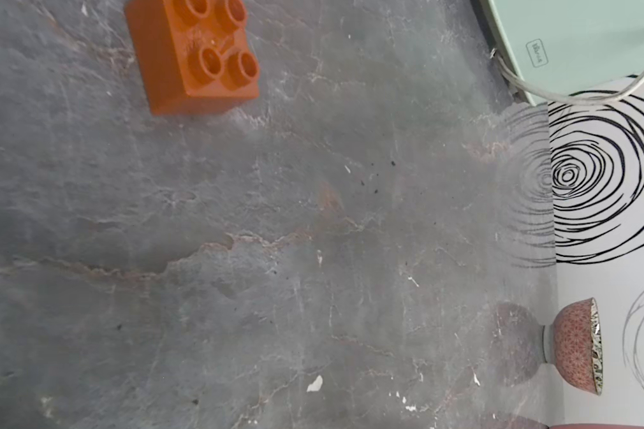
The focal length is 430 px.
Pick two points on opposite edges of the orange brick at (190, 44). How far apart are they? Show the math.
Real span ~ 3.6 cm
Edges: (136, 56), (245, 32)
Span in the image = sqrt((245 - 136)**2 + (56 - 32)**2) = 112 px
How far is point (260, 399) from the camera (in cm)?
16.4
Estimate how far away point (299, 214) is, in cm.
19.0
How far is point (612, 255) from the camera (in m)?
0.696
